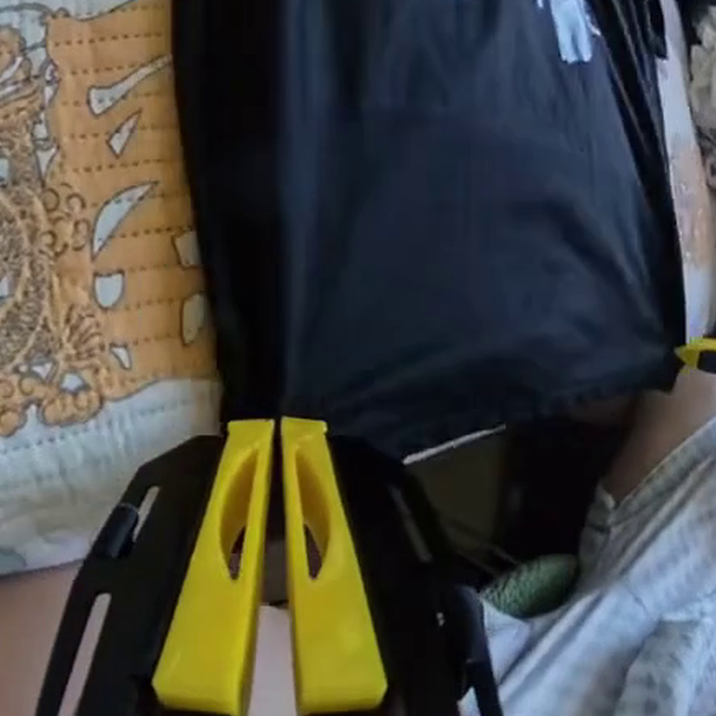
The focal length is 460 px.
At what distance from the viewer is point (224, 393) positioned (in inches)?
7.29

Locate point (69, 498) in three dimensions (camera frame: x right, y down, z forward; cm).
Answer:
(-11.1, 5.3, 15.0)

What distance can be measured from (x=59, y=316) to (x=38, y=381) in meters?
0.025

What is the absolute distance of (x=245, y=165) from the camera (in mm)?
168

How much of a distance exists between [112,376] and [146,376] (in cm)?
1.4

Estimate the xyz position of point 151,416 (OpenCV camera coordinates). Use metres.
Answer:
(-0.080, 0.022, 0.167)

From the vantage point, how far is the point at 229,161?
0.167 meters

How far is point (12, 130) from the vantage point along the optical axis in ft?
0.418

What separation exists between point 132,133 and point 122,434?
117 mm

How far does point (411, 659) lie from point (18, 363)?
0.514 ft

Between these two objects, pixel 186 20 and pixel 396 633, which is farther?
pixel 186 20

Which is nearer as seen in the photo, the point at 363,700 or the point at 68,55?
the point at 363,700

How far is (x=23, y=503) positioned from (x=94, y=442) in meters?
0.038

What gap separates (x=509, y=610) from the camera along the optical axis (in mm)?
402

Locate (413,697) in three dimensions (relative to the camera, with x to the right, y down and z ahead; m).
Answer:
(0.010, 0.048, 0.056)

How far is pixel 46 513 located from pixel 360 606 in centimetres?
14.4

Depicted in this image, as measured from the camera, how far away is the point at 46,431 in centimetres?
14.2

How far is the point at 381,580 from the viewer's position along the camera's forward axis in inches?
2.96

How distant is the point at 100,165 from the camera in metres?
0.147

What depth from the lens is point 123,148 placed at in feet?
0.497

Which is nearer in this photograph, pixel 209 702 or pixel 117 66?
pixel 209 702
